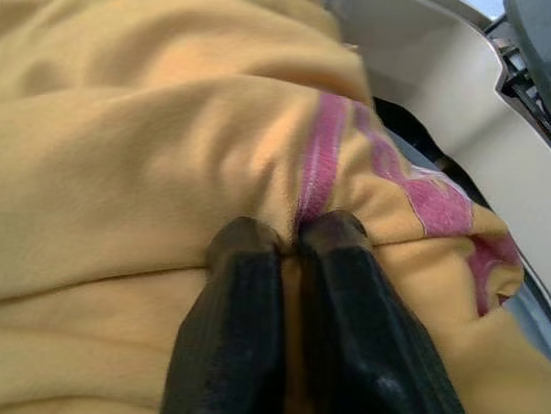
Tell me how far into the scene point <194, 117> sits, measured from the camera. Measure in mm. 98 millimetres
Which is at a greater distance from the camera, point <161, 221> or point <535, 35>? Point <535, 35>
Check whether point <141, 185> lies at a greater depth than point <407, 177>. No
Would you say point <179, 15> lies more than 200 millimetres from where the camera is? No
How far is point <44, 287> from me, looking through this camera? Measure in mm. 84 millimetres
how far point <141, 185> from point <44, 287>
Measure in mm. 29 millimetres
